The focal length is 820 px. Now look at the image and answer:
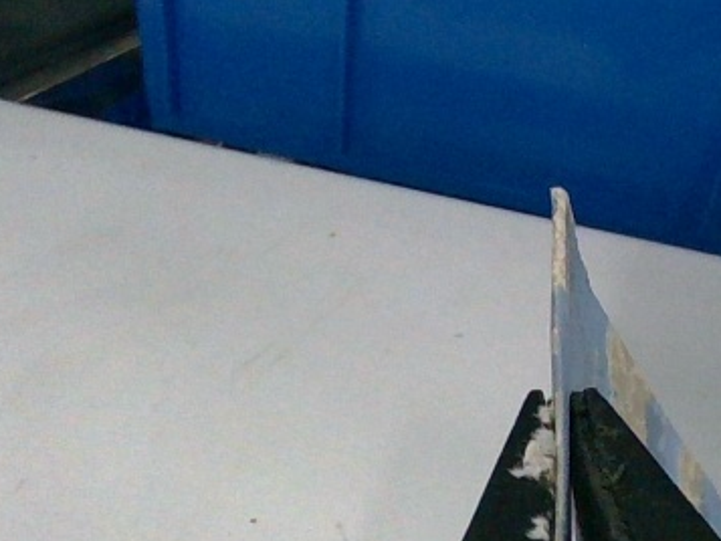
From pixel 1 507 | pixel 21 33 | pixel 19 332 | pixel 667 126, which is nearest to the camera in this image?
pixel 1 507

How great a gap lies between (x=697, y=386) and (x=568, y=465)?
0.694 ft

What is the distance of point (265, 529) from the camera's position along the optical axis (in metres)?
0.242

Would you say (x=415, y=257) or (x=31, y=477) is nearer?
(x=31, y=477)

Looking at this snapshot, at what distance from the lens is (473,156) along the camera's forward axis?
405mm

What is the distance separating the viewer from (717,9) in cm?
32.4

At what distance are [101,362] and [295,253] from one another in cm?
8.1

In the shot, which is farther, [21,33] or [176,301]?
[21,33]

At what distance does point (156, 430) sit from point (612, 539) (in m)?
0.212

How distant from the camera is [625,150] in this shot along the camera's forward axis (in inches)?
14.71

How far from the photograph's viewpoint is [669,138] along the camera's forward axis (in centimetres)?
36.3

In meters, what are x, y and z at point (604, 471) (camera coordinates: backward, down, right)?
(-0.080, 0.020, 0.024)

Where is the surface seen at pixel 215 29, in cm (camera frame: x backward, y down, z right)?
(-42.2, -12.2, -7.2)

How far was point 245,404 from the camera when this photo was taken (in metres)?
0.276

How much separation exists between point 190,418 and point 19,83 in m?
0.368

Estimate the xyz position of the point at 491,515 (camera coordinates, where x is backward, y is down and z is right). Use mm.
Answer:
(-76, 23, 12)

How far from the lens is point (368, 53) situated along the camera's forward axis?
39.8 centimetres

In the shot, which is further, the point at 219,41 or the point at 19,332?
the point at 219,41

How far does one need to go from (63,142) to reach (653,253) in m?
0.259

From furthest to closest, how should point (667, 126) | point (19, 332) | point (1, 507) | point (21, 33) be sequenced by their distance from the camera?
point (21, 33) > point (667, 126) > point (19, 332) > point (1, 507)

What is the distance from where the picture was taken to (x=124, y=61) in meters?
0.615

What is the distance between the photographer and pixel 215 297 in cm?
31.3

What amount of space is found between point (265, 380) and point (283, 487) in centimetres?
4.3
